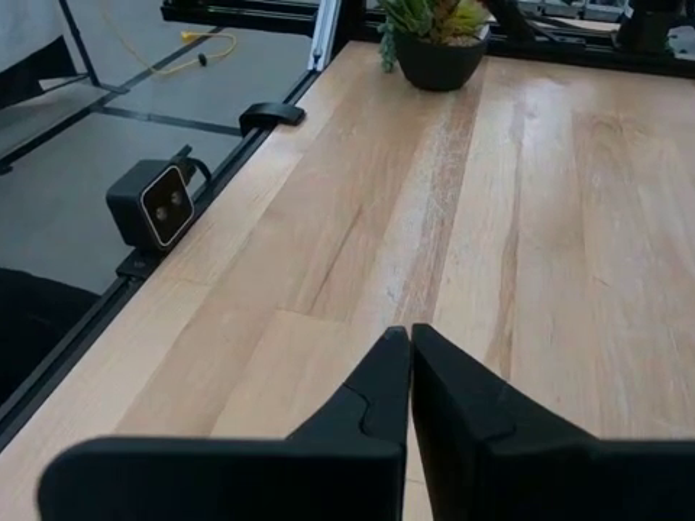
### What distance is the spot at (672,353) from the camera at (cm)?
25.9

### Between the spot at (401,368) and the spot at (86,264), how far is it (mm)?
1491

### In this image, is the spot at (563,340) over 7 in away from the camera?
Yes

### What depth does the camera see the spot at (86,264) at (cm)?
135.7

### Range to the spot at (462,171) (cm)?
38.6

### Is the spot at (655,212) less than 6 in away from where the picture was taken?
No

